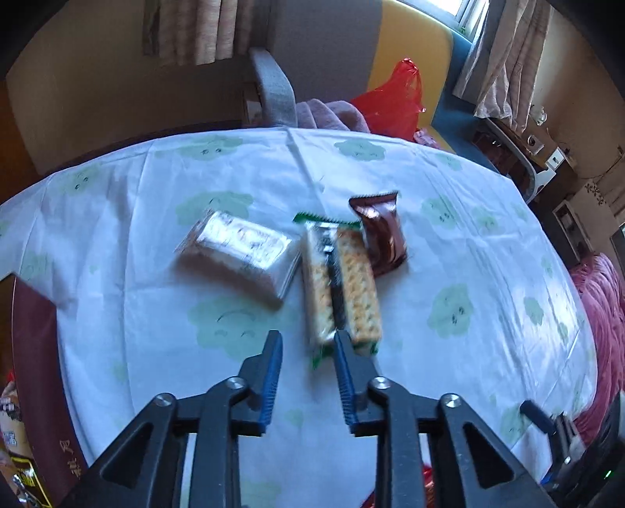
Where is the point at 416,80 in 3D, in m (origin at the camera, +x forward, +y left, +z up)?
(0.402, -0.270, 0.474)

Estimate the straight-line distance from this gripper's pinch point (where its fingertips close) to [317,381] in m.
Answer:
0.038

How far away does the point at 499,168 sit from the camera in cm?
99.2

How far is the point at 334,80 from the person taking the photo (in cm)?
67.1

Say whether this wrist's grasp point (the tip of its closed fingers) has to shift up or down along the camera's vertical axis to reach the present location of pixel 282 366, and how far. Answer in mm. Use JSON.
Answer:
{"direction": "down", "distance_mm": 25}

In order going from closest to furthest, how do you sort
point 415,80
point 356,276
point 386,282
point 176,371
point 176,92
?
point 176,371, point 356,276, point 386,282, point 415,80, point 176,92

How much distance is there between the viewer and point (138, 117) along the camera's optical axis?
77.8 cm

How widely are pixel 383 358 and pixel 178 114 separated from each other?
1.290 m

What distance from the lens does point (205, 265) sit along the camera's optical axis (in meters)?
0.164

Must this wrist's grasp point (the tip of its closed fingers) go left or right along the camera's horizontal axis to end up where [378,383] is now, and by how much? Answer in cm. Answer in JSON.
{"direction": "right", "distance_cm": 2.5}

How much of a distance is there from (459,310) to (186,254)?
0.239 metres

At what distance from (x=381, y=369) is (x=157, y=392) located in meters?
0.152

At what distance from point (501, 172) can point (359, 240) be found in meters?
1.509

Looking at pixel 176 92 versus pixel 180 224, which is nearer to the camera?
pixel 180 224

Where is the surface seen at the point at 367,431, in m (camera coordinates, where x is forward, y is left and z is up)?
(0.061, -0.019, -0.049)

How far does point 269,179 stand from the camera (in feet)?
0.698

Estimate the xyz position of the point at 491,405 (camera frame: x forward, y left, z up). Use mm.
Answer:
(149, -172, -125)

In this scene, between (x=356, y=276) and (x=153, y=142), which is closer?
(x=356, y=276)

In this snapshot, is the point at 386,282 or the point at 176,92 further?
the point at 176,92

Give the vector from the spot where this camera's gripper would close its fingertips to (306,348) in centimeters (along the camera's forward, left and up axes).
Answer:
(2.2, 0.0, -1.5)

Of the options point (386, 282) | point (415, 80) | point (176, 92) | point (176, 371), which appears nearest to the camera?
point (176, 371)

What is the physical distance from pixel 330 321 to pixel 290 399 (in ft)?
0.185

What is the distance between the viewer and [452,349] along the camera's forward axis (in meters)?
0.171

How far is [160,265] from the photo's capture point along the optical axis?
15.4 centimetres

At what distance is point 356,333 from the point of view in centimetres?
14.2

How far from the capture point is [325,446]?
0.403ft

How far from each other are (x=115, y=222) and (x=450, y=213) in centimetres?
35.9
